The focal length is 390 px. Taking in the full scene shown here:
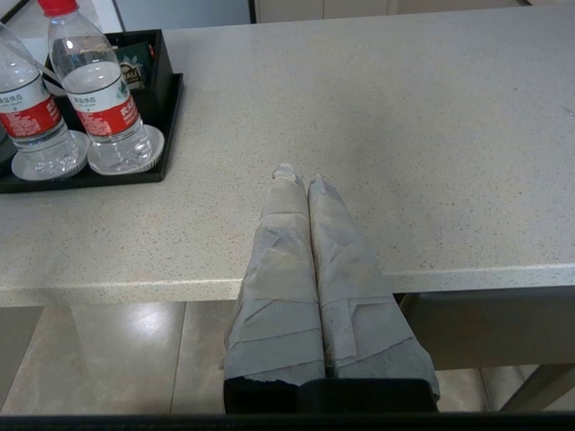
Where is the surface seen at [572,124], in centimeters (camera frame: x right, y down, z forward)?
(38.1, -12.2, 52.7)

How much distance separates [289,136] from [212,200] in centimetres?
14.7

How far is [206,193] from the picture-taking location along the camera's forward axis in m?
0.45

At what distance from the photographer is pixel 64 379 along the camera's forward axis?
1.11 metres

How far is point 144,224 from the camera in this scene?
0.41m

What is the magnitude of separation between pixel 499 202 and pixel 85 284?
0.45 metres

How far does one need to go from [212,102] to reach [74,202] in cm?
24.1

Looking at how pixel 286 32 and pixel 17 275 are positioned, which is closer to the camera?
pixel 17 275

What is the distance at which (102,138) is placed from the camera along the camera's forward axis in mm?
444

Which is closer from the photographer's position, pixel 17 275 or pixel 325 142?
pixel 17 275

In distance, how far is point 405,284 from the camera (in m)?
0.40

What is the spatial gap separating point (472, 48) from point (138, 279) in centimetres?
64.7

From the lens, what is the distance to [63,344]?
1.18 metres

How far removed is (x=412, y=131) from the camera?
0.53 metres

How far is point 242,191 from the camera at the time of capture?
0.45 meters

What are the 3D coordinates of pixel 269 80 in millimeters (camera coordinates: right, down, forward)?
(-29, -211, 600)

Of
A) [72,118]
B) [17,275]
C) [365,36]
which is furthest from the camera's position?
[365,36]

